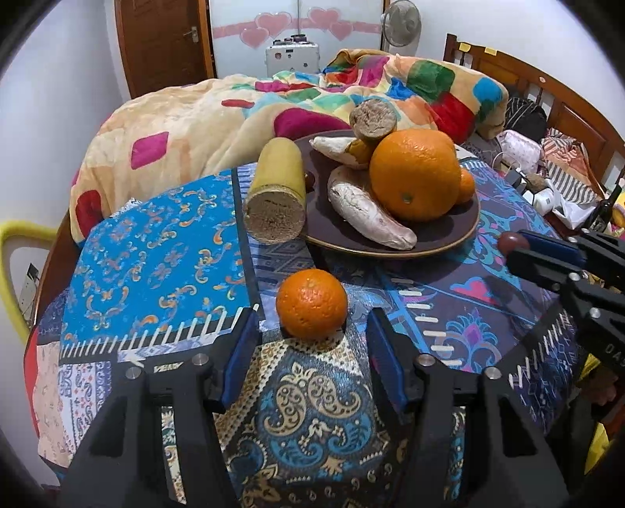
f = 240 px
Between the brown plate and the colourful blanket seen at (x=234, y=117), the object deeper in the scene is the colourful blanket.
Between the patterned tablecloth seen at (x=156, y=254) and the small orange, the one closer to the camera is the small orange.
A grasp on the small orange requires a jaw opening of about 3.6 centimetres.
